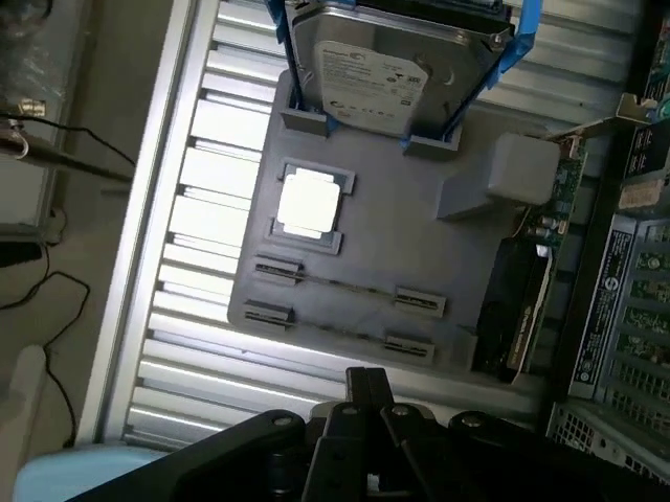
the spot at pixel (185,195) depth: 33.6 cm
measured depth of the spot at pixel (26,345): 120.3 cm
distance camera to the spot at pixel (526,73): 33.0 cm
